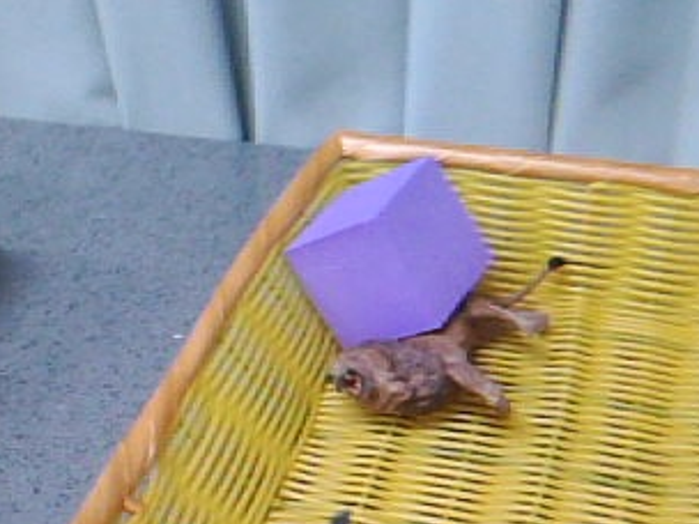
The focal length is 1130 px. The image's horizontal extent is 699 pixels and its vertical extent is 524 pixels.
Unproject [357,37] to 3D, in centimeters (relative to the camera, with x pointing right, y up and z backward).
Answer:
(0.4, 13.2, -68.0)

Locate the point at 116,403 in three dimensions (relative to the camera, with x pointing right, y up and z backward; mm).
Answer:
(-112, -68, -538)

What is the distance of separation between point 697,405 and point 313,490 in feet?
0.570

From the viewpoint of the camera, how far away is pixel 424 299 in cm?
49.3

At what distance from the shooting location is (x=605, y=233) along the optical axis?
21.41 inches

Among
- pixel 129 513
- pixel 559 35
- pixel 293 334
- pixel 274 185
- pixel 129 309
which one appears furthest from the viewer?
pixel 274 185

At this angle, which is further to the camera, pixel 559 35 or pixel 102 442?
pixel 559 35

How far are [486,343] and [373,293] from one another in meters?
0.065

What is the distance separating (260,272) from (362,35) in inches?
9.02

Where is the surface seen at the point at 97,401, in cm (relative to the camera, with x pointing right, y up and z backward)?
(-12.2, -6.7, -54.0)

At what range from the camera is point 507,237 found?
0.556 metres

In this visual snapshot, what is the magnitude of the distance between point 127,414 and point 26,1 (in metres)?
0.309

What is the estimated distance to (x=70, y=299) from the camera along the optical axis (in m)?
0.605

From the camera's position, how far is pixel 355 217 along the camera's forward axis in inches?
19.57

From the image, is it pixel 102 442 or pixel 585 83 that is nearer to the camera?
pixel 102 442

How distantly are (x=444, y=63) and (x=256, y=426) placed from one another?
280 millimetres

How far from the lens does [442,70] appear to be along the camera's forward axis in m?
0.669

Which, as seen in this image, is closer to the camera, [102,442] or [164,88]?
[102,442]

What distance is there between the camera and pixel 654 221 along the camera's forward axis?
0.536 m

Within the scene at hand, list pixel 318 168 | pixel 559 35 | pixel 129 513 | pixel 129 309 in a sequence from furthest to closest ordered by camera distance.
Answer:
pixel 559 35 > pixel 129 309 > pixel 318 168 > pixel 129 513

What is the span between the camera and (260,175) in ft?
2.292

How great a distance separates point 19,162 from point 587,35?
0.356 m

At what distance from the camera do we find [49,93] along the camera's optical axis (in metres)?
0.752
